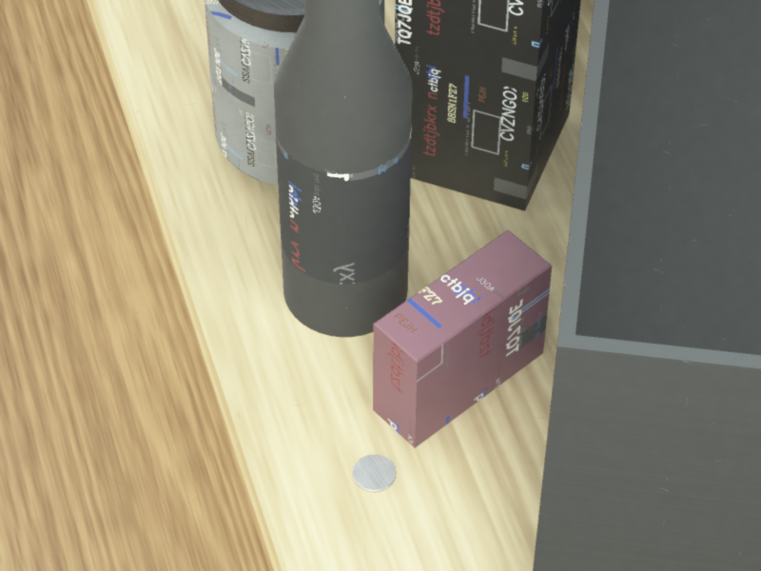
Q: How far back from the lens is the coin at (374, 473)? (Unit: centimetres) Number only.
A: 98.9
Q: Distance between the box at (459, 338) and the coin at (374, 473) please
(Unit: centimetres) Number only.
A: 7.6
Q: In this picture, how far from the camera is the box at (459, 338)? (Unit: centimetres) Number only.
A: 96.3
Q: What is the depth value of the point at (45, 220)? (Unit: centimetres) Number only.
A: 196.6
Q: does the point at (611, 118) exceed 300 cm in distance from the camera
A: no
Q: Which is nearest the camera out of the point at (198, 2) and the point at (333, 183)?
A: point at (333, 183)
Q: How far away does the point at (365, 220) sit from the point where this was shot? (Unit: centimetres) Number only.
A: 97.7
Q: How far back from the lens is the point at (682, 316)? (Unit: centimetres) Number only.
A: 104.5
